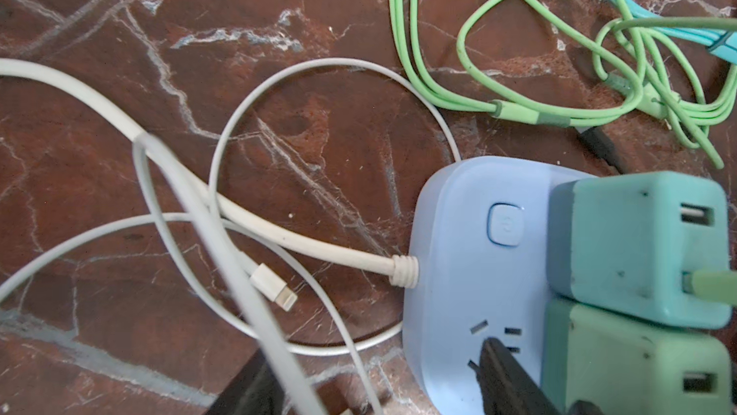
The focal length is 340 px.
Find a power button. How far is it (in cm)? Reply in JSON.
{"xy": [506, 217], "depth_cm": 13.4}
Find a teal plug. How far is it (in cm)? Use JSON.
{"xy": [638, 230], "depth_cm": 9.9}
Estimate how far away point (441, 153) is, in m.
0.166
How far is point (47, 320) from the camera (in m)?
0.127
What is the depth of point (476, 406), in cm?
12.4
